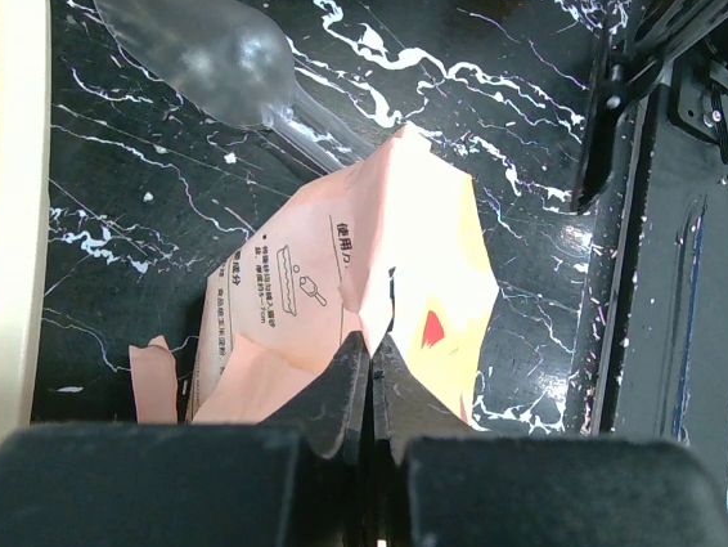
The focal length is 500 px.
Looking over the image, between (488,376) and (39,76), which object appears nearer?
(39,76)

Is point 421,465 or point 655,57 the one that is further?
point 655,57

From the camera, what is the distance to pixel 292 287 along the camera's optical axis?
17.3cm

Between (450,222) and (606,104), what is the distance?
0.252ft

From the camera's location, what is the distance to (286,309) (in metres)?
0.174

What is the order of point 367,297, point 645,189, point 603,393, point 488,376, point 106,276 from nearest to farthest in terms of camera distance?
point 367,297, point 106,276, point 488,376, point 603,393, point 645,189

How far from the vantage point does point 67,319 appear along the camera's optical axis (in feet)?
0.805

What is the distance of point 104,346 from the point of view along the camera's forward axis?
0.249m

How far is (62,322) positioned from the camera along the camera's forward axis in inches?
9.62

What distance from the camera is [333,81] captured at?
31.1 centimetres

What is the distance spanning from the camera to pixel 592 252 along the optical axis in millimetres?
370

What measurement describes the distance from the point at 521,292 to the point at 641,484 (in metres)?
0.320

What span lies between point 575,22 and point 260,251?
0.343 m

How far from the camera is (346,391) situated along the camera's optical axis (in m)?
0.098

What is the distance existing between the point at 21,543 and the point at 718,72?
1.793 ft

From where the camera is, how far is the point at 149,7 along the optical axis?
0.904 ft

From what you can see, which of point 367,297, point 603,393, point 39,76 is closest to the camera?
point 367,297

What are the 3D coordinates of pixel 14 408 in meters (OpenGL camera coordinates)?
(-0.114, -0.044, -0.163)

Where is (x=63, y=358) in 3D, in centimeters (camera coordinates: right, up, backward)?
(-14.5, -4.1, -24.2)

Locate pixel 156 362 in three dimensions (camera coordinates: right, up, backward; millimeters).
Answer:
(-105, -45, -254)

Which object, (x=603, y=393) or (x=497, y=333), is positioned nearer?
(x=497, y=333)

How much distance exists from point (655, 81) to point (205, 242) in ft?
0.721

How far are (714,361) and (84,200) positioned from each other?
45.4 centimetres
